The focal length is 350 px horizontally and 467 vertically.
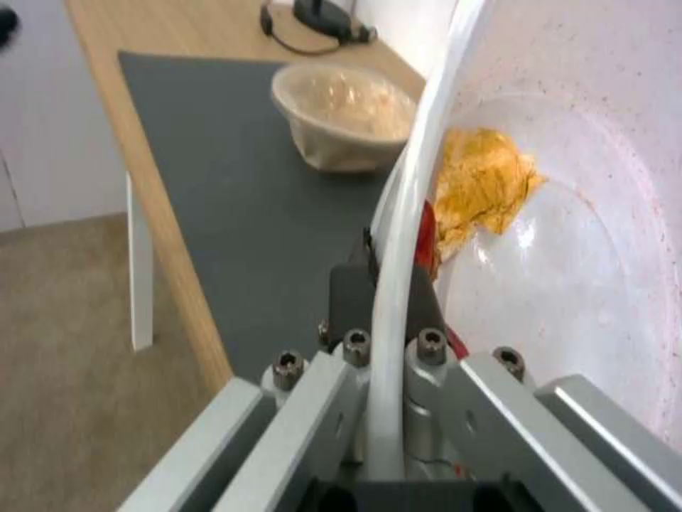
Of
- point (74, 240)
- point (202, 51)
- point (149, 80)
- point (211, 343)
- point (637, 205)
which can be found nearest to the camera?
point (637, 205)

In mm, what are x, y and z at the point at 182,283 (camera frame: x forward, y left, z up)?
(327, 151, -20)

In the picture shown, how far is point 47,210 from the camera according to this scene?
113.1 cm

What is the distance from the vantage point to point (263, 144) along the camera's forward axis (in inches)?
19.01

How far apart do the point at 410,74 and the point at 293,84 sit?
18.35 inches

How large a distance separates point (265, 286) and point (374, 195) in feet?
0.67

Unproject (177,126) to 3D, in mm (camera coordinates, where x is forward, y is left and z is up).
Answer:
(453, 216, 127)

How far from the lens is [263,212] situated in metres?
0.41

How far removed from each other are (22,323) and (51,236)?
27.6 cm

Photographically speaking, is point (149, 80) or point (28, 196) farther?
point (28, 196)

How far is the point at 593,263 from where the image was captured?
186 mm

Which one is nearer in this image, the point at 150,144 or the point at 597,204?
the point at 597,204

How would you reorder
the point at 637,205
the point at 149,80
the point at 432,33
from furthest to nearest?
the point at 432,33 → the point at 149,80 → the point at 637,205

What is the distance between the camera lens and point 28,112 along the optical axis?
3.193 feet

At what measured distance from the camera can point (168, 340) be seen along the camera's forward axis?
1081 millimetres

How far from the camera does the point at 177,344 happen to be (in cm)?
108.6

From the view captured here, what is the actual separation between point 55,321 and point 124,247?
28.0 cm

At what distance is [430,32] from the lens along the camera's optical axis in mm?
819

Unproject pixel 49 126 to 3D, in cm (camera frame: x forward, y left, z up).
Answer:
(102.1, 87.0, 28.8)

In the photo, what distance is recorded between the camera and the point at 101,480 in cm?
83.5

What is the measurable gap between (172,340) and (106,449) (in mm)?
279

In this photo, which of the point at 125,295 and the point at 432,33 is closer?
the point at 432,33

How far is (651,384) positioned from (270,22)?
717 mm
